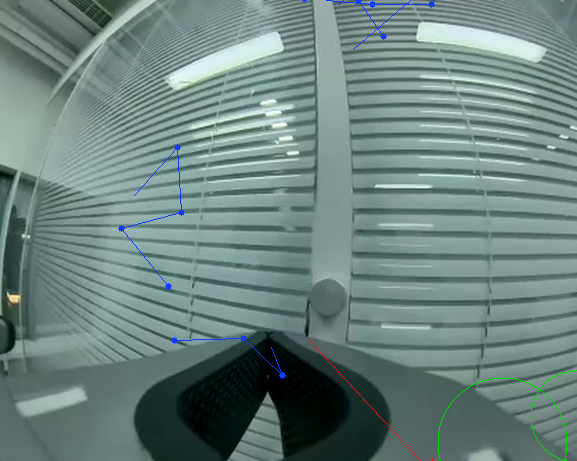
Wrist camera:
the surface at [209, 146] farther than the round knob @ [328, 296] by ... 11.5 cm
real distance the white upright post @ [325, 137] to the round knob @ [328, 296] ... 15.1 cm
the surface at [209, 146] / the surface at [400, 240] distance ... 27.4 cm
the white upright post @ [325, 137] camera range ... 20.0 cm
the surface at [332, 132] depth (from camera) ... 19.8 cm
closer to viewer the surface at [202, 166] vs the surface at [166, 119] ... The surface at [202, 166]
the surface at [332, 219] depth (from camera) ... 18.3 cm
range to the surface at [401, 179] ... 19.7 cm
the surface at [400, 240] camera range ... 18.9 cm
